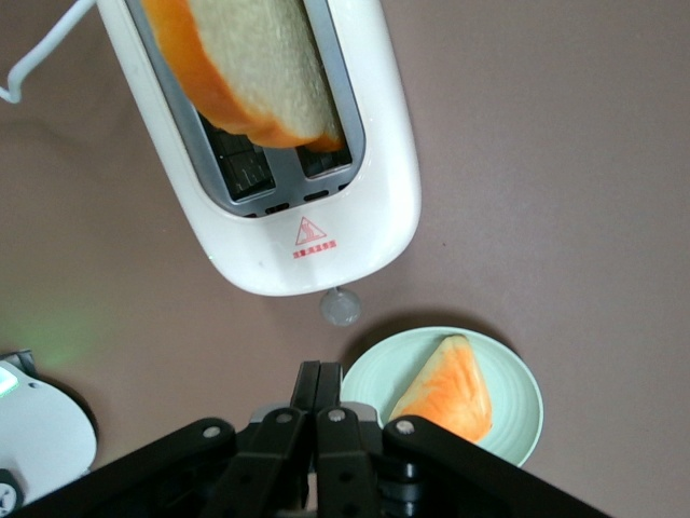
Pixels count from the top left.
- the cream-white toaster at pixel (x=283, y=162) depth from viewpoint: 0.22 metres.
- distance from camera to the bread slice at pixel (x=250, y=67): 0.16 metres.
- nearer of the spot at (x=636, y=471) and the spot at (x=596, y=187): The spot at (x=596, y=187).
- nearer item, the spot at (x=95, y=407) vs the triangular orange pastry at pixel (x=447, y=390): The triangular orange pastry at pixel (x=447, y=390).
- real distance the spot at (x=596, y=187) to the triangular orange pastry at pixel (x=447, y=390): 0.22 metres.
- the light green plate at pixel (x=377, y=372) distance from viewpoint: 0.42 metres.
